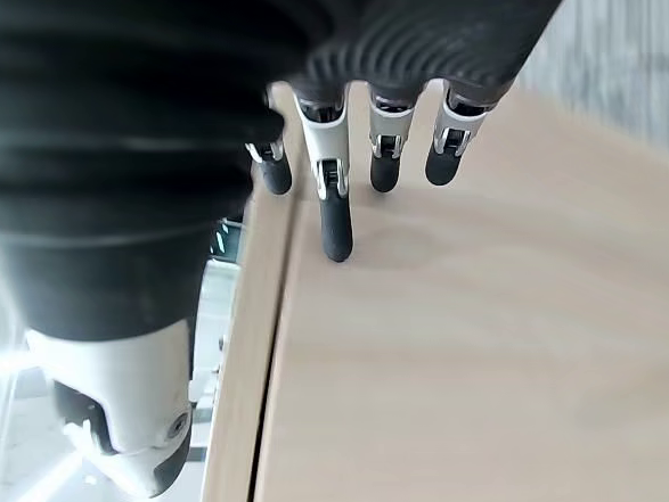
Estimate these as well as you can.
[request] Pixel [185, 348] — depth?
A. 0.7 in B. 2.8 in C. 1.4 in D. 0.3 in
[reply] B
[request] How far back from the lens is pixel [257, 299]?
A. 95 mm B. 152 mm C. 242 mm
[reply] B
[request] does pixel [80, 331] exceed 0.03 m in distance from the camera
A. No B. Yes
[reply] B
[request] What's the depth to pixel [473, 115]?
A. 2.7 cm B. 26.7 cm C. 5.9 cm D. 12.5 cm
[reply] D
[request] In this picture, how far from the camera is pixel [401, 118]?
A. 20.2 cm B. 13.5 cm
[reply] B
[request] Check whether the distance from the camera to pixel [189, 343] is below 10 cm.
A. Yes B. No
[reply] A
